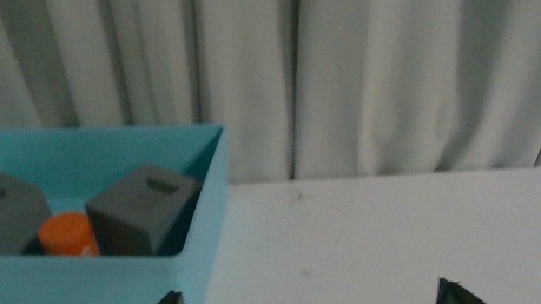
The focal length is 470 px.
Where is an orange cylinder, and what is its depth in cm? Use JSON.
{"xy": [65, 233], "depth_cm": 44.3}
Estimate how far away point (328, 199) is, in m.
0.588
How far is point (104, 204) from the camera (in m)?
0.464
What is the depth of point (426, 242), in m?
0.511
